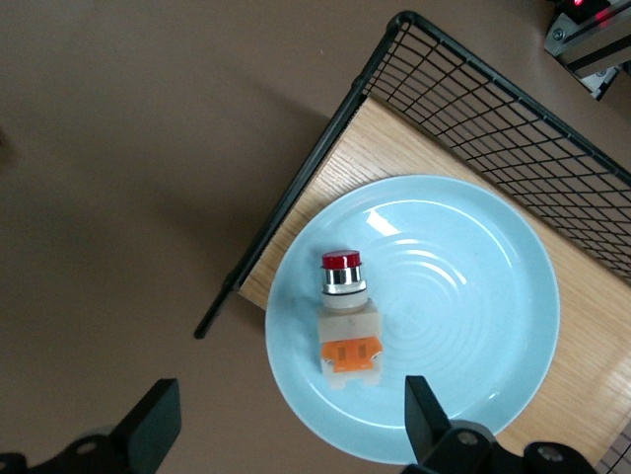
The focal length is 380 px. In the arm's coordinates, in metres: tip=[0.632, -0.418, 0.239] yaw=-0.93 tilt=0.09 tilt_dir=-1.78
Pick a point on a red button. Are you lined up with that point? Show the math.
Red button: at (345, 322)
Spot straight below the gripper: (295, 321)
Error right in the image ≈ 0.029 m
Error up in the image ≈ 0.007 m
Image right, in the arm's axes = (cos(yaw), sin(yaw)) = (cos(-0.93), sin(-0.93)) = (0.598, -0.802)
Image up, in the arm's axes = (-sin(yaw), cos(yaw)) = (0.802, 0.598)
Move = error right × image right + error up × image up = 0.029 × (0.598, -0.802) + 0.007 × (0.802, 0.598) = (0.023, -0.019) m
Target = tip + move = (0.632, -0.418) + (0.023, -0.019) = (0.655, -0.437) m
Distance to move = √(0.023² + (-0.019)²) = 0.030 m
Lined up (within 0.02 m)? 0.030 ≥ 0.02, so no
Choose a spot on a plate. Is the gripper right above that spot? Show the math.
Plate: at (473, 297)
Spot straight below the gripper: (295, 321)
Error right in the image ≈ 0.118 m
Error up in the image ≈ 0.009 m
Image right, in the arm's axes = (cos(yaw), sin(yaw)) = (cos(-0.93), sin(-0.93)) = (0.598, -0.802)
Image up, in the arm's axes = (-sin(yaw), cos(yaw)) = (0.802, 0.598)
Move = error right × image right + error up × image up = 0.118 × (0.598, -0.802) + 0.009 × (0.802, 0.598) = (0.078, -0.089) m
Target = tip + move = (0.632, -0.418) + (0.078, -0.089) = (0.710, -0.507) m
Distance to move = √(0.078² + (-0.089)²) = 0.118 m
Lined up (within 0.02 m)? 0.118 ≥ 0.02, so no
